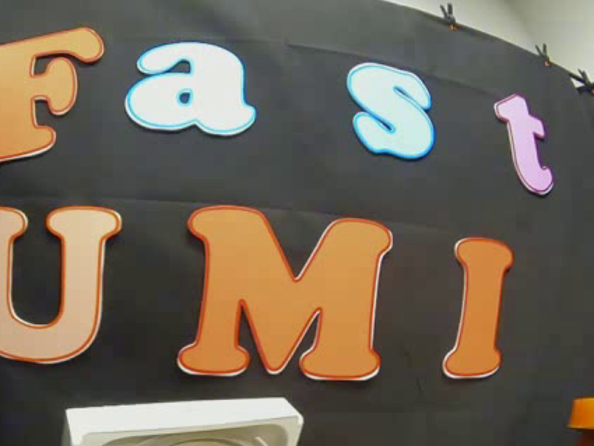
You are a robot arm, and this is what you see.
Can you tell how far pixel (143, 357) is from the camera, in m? 0.677 meters
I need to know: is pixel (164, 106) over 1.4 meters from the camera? No
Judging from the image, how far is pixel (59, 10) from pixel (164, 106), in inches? 14.9 inches
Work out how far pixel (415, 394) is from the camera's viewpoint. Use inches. 30.6 inches
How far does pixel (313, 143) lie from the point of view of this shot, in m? 0.830 meters
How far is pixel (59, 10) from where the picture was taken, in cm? 78.3 centimeters
